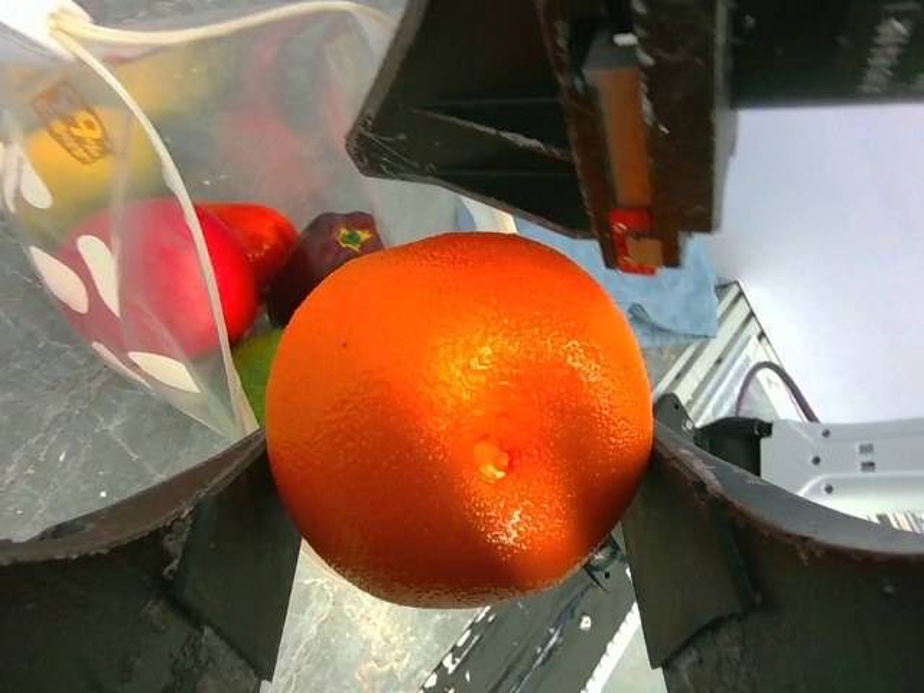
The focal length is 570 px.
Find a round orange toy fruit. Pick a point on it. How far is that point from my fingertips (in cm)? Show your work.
Where the fingertips would meet: at (461, 418), depth ~ 14.9 cm
Round orange toy fruit: at (459, 422), depth ~ 9.2 cm
Ahead = object depth - fingertip depth = 9.2 - 14.9 = -5.7 cm
Right of the fingertips ~ 0.1 cm
Down from the fingertips ~ -0.7 cm
Straight-line distance = sqrt(ahead**2 + right**2 + down**2) = sqrt((-5.7)**2 + 0.1**2 + (-0.7)**2) = 5.7 cm
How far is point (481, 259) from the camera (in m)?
0.10
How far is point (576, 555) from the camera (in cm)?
10.2
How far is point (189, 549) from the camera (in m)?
0.08
